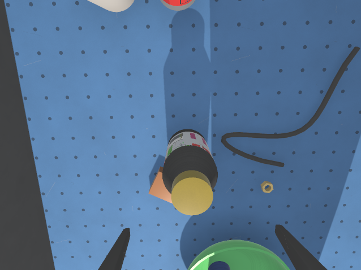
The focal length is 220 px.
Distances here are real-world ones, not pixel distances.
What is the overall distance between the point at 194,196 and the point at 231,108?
13.8cm

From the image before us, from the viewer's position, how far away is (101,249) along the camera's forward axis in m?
0.31

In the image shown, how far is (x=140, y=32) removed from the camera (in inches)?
9.46

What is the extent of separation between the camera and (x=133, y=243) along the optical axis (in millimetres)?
304

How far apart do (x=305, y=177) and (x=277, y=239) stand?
0.314ft

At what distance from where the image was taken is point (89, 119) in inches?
10.37

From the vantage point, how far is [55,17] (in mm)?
237

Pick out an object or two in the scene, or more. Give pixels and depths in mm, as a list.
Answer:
- nut (268, 189): 281 mm
- bottle (189, 172): 161 mm

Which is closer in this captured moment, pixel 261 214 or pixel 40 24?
pixel 40 24

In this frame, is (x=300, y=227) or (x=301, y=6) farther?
(x=300, y=227)

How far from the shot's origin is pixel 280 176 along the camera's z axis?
11.05 inches

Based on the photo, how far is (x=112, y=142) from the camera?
27.0 centimetres

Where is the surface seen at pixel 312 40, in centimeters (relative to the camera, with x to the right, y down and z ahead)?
(14.7, -10.4, 24.2)

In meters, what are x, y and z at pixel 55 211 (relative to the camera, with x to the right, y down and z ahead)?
(-0.167, 0.103, 0.293)

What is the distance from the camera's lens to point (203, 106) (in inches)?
10.21

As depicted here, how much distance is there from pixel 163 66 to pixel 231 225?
0.736 ft

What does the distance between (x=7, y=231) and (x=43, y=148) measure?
54.5 centimetres

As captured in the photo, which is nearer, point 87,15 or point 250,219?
point 87,15
